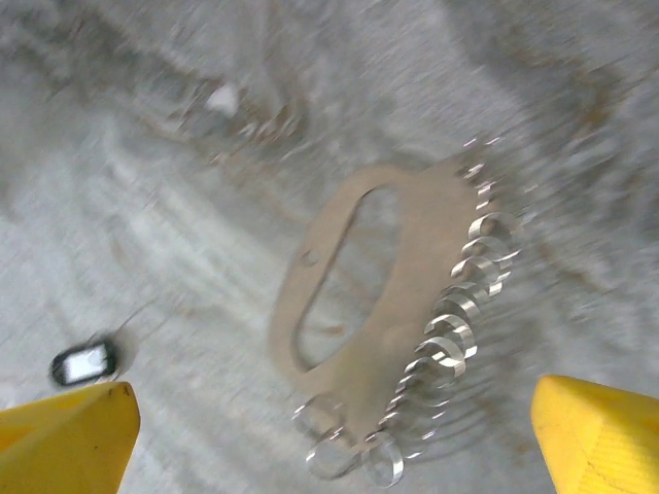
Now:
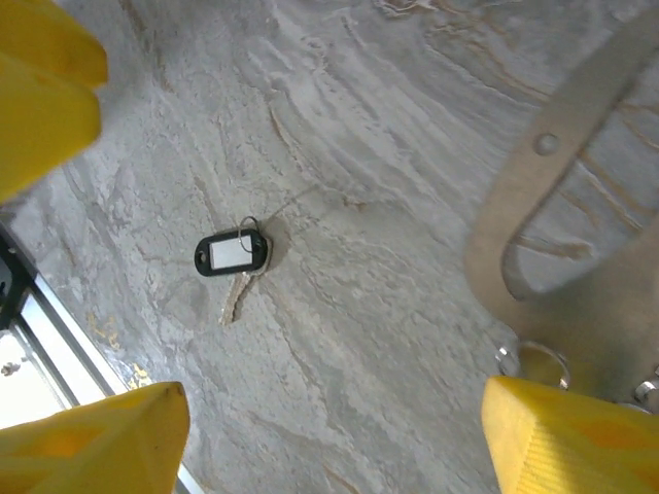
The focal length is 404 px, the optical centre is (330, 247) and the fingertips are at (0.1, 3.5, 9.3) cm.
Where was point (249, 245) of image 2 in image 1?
[102, 354]
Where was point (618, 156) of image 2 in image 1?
[354, 263]
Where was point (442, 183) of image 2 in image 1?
[248, 290]
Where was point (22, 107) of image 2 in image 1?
out of view
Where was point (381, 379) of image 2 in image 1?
[220, 452]
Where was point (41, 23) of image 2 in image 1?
out of view
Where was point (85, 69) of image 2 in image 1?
out of view
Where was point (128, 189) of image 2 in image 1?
out of view
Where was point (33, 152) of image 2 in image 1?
out of view
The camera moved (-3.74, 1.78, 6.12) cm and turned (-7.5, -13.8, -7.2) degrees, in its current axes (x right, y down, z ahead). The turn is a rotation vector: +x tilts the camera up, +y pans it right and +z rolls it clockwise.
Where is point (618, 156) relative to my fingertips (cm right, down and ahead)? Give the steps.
Match in image 1: (354, 263)
Lens distortion: small
Without the rotation = (354, 263) rotated by (7.5, 13.8, 7.2) degrees = (456, 219)
Disparity in x = 456 - 618 = -162 px
Pixels from centre = 456 - 330 = 126 px
Depth = (focal length * move right - pixels from centre * move ahead) / disparity = (404 * (-3.74) - 126 * 6.12) / (-162) = (-1510.96 - 771.12) / (-162) = -2282.08 / (-162) = 14.1 cm
Right of the camera ≈ 10.2 cm
Down from the camera ≈ -3.2 cm
From the fingertips = (right, down, depth) - fingertips = (10.2, -3.2, 14.1) - (0.1, 3.5, 9.3) = (10.1, -6.7, 4.8) cm
Is that point where the fingertips would close? no
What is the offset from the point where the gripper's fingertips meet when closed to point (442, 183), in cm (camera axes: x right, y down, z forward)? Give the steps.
Match in image 1: (248, 290)
Lens distortion: small
Without the rotation = (248, 290) rotated by (7.5, 13.8, 7.2) degrees = (345, 232)
Disparity in x = 345 - 442 = -97 px
Pixels from centre = 345 - 330 = 15 px
Depth = (focal length * move right - pixels from centre * move ahead) / disparity = (404 * (-3.74) - 15 * 6.12) / (-97) = (-1510.96 - 91.8) / (-97) = -1602.76 / (-97) = 16.5 cm
Right of the camera = (x - centre x) * depth / focal length = (442 - 330) * 16.5 / 404 = 4.6 cm
Down from the camera = (y - centre y) * depth / focal length = (183 - 247) * 16.5 / 404 = -2.6 cm
From the fingertips = (right, down, depth) - fingertips = (4.6, -2.6, 16.5) - (0.1, 3.5, 9.3) = (4.5, -6.1, 7.2) cm
Is that point where the fingertips would close? no
